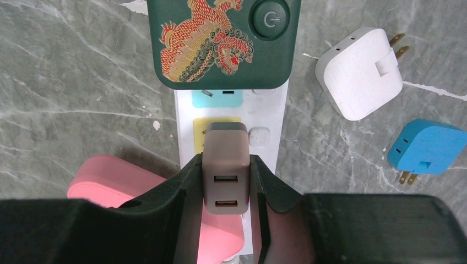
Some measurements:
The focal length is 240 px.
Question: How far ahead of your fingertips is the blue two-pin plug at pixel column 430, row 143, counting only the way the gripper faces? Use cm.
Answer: 5.8 centimetres.

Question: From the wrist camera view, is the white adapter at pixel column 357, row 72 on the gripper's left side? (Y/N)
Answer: N.

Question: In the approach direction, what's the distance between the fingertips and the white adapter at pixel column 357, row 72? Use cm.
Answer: 7.1 centimetres.

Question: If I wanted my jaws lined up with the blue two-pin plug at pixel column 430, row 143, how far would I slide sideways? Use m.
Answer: 0.193 metres to the right.

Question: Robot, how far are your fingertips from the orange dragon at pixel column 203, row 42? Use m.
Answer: 0.080 metres.

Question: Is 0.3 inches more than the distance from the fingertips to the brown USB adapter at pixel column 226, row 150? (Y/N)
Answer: N.

